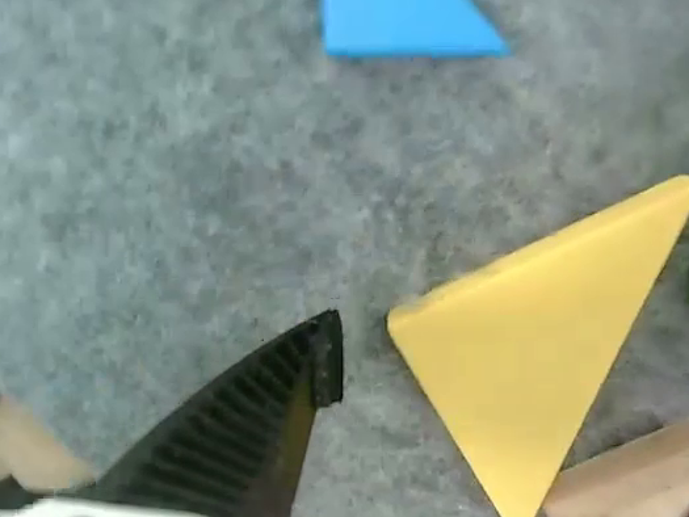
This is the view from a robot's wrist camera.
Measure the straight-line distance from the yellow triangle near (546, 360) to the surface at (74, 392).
My estimate is 11.7 cm.
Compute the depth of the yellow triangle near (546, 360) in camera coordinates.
Somewhere near 14.1 cm.
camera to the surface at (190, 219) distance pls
Maybe 13.8 cm.
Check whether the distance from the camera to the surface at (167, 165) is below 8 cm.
No
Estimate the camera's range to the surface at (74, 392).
I'd estimate 15.5 cm.
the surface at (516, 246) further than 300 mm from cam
No
